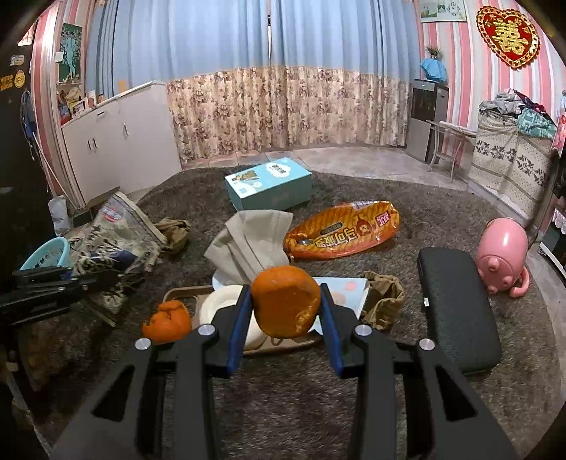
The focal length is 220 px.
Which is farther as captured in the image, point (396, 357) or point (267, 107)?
point (267, 107)

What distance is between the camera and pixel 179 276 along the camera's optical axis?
0.224m

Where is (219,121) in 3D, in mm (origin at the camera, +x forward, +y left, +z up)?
(1946, 650, 1122)

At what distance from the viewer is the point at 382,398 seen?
42mm

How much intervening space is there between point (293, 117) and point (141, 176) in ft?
5.296

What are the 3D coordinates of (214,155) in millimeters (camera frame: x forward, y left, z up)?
(2142, 734, 823)

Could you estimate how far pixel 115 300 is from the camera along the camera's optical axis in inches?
6.49

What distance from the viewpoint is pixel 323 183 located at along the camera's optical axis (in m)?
0.351

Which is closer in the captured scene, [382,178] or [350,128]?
[382,178]

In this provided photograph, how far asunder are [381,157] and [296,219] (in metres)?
2.264

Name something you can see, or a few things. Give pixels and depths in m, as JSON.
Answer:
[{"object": "tray", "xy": [184, 291], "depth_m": 0.200}]

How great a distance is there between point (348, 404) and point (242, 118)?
7.580ft

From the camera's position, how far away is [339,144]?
2.403 metres

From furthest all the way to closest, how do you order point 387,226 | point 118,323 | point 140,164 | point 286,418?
point 140,164
point 387,226
point 118,323
point 286,418

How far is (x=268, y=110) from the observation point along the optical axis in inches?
78.17

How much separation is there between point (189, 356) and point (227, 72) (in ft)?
7.557

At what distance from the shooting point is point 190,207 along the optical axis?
33.4cm

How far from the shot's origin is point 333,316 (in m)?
0.087
